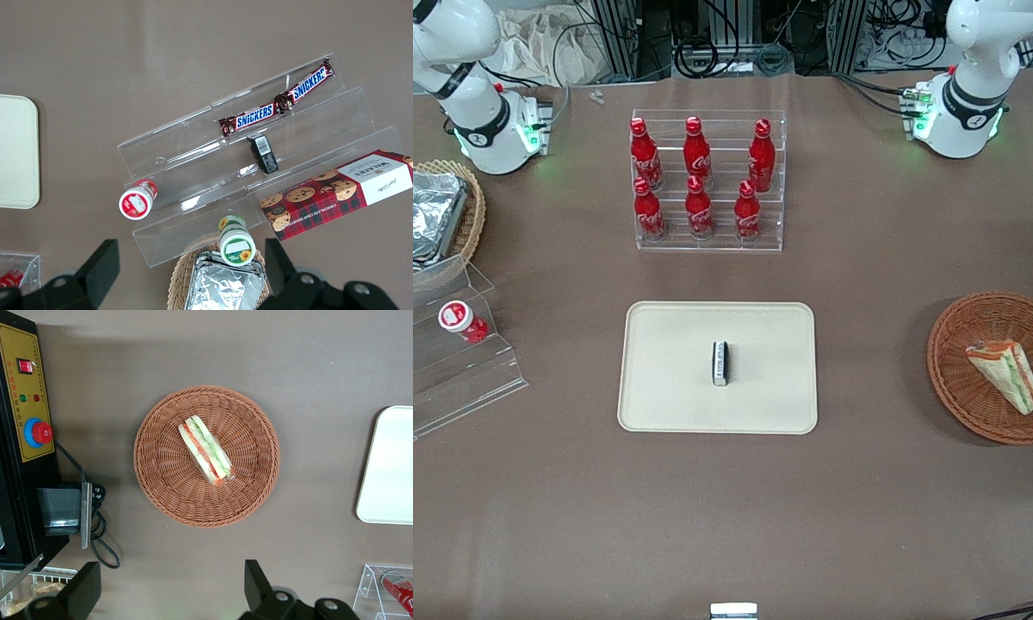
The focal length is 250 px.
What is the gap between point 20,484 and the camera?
0.459 meters

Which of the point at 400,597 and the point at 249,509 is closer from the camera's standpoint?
the point at 249,509

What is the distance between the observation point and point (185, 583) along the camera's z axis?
0.654 m

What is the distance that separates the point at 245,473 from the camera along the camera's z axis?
21.64 inches

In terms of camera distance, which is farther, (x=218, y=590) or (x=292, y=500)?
(x=218, y=590)

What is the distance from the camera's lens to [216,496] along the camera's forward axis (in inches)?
22.40

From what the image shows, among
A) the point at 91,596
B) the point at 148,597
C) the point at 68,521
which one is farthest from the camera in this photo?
the point at 148,597

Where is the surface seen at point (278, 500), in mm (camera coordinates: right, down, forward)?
(163, 76, 580)

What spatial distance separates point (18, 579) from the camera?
487 mm

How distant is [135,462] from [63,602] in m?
0.411

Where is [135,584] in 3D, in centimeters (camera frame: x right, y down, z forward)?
(-19.2, 30.7, 66.0)

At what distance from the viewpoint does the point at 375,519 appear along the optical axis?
1.909 feet

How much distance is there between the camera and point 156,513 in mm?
599

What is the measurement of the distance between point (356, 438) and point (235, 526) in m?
0.331

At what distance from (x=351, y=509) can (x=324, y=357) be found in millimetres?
343

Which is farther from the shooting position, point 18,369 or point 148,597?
point 148,597

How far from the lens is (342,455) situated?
54.7 cm

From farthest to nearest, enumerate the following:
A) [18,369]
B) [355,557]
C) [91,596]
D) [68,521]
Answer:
[355,557]
[68,521]
[18,369]
[91,596]

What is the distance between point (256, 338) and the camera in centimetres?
48.6

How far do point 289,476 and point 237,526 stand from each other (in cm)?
17.1

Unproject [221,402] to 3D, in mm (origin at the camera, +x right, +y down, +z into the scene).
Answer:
(26, -129, 493)

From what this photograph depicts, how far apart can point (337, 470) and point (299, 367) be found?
9.40 inches

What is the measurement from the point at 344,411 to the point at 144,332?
0.437m
